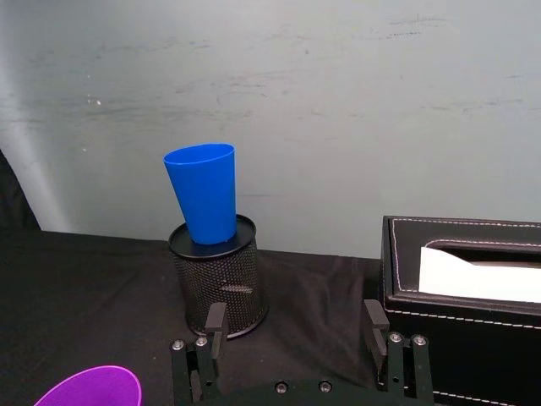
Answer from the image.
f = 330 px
<question>How far back from the lens is the blue cup at <204, 193> in centimetres? Digits only.</question>
<answer>27.8</answer>
<question>Of the point at <237, 137> and the point at <513, 66>, which is a longer way from the camera?</question>
<answer>point at <237, 137></answer>
<question>So how much further back is the point at <344, 112> than the point at <434, 321>, then in centimetres? Digits only.</question>
<answer>43.1</answer>
<question>Verify: the point at <377, 16> has smaller depth from the camera than the point at <173, 168>.</question>
<answer>No</answer>
